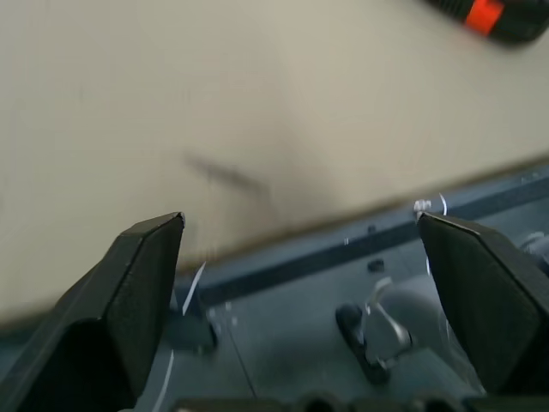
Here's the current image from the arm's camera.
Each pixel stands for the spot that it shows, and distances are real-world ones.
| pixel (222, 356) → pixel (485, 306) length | 82 cm. |
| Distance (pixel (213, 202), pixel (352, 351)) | 78 cm. |
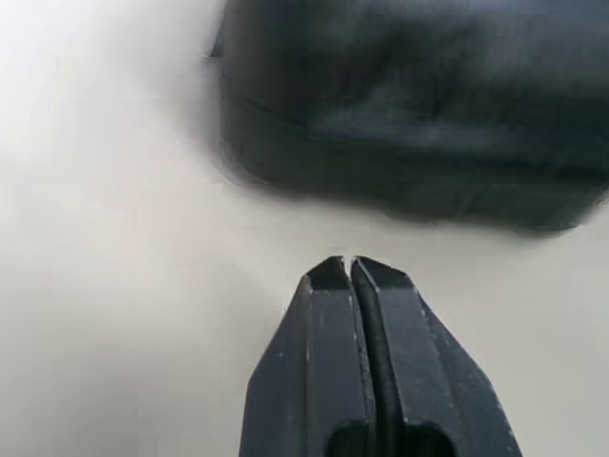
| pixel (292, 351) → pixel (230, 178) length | 8 cm. |
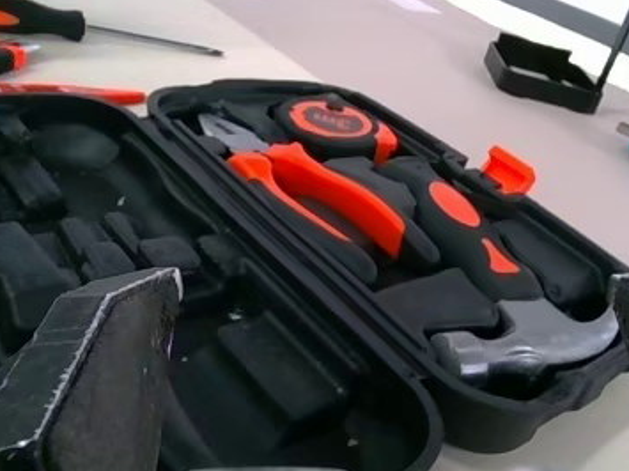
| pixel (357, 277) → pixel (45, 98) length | 17 cm. |
